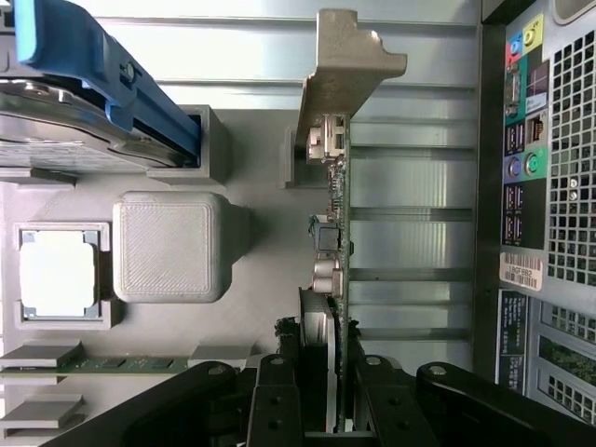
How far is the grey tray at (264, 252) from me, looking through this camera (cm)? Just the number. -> 23.3
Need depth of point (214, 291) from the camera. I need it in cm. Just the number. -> 9.4
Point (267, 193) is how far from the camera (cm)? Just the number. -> 23.2
